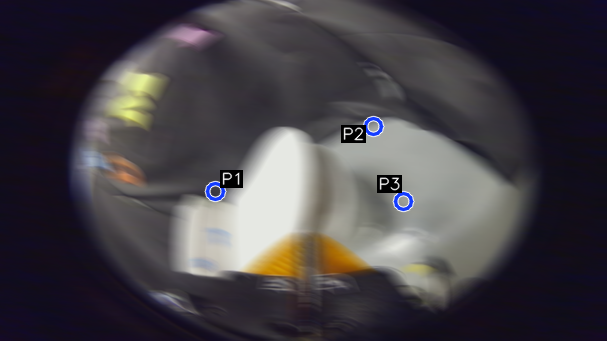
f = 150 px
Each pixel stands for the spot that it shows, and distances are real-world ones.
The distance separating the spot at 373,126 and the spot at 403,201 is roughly 0.50m.
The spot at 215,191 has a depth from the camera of 1.12m.
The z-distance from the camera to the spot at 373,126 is 0.75m.
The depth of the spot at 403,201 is 0.48m.
